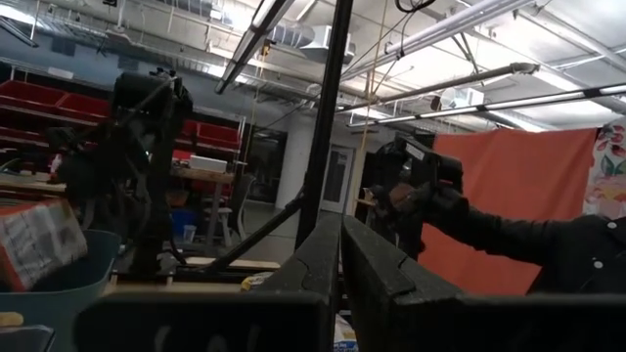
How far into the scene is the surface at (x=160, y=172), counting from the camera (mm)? ~667 mm
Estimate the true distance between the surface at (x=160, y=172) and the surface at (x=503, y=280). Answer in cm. ~239.7 cm
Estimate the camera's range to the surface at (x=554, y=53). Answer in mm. ~3248 mm
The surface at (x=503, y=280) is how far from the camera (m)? ~2.230 m
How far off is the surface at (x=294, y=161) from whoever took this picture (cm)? ~516.1 cm
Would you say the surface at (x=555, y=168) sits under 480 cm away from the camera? Yes
